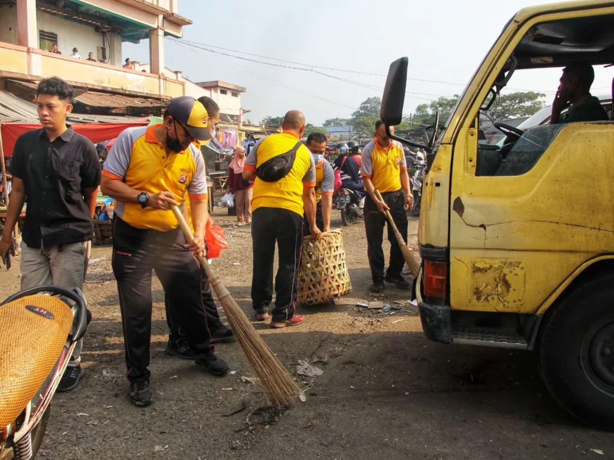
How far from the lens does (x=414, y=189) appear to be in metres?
12.5

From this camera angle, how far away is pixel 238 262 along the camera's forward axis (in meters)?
7.56

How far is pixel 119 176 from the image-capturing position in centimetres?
315

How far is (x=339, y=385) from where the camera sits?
3488 mm

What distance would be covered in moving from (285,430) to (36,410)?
1.36 meters

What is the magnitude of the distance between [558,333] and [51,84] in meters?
3.53

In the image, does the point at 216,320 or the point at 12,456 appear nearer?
the point at 12,456

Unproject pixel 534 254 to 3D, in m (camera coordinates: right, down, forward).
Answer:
(1.25, 0.14, 2.75)

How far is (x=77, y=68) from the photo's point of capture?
1636 centimetres

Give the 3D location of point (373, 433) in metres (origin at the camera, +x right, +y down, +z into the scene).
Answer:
(0.38, 1.17, 2.86)

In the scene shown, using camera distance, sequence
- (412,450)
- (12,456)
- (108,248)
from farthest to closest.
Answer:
(108,248) > (412,450) > (12,456)

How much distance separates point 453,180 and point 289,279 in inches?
87.4

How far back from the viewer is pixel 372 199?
18.7ft

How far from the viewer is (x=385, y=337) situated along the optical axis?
14.4 feet

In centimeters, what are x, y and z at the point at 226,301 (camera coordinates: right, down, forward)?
(-53, 47, 329)

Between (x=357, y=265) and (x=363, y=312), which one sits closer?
(x=363, y=312)

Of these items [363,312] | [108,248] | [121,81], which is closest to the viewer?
[363,312]

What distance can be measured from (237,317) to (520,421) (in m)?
1.84

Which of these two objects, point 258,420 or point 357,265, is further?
point 357,265

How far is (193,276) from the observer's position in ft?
11.4

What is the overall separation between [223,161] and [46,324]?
18.6m

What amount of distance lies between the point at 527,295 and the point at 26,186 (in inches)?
130

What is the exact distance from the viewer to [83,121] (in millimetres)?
12461
